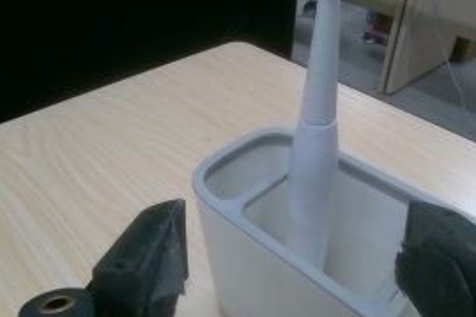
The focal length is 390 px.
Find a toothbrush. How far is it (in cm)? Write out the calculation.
Location: (314, 162)
Opposite edges: (297, 124), (336, 129)
Size in pixels = √((336 - 297)² + (129 - 124)²) = 39 px
Actual size ≈ 1.7 cm
Depth = focal length · actual size / size in pixels = 390 · 1.7 / 39 = 17.0 cm
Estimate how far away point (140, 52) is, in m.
0.86
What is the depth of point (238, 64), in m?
0.54
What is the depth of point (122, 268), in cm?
6.9
